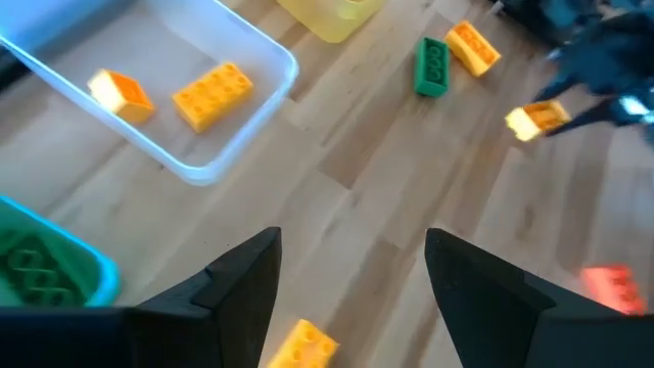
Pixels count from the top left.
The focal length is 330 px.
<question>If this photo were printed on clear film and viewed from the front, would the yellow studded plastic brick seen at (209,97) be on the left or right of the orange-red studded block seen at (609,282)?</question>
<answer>left</answer>
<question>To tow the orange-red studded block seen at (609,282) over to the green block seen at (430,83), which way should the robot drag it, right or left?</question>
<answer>left</answer>
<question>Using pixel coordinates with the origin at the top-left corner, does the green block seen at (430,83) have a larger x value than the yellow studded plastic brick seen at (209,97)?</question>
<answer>yes</answer>
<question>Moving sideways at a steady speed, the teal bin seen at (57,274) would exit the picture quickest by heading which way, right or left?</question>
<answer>left</answer>
